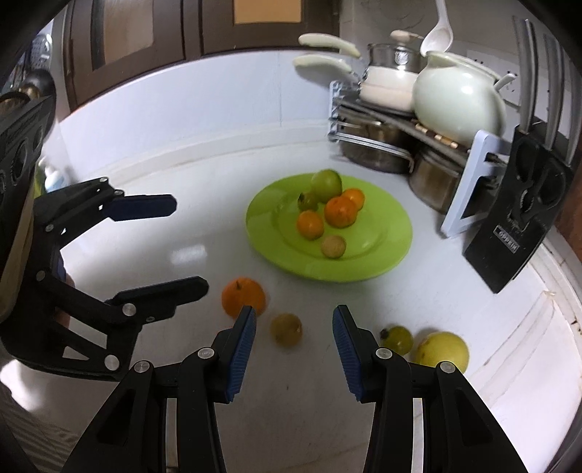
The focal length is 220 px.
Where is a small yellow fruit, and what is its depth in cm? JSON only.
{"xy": [332, 245], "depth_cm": 24.3}
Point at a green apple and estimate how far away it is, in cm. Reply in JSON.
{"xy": [326, 183], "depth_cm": 30.3}
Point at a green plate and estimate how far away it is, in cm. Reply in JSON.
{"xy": [378, 240], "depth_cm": 26.9}
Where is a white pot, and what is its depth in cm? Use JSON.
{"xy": [457, 100], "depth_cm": 17.6}
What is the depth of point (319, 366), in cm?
17.4
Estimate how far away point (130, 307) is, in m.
0.084
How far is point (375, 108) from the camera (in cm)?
33.4
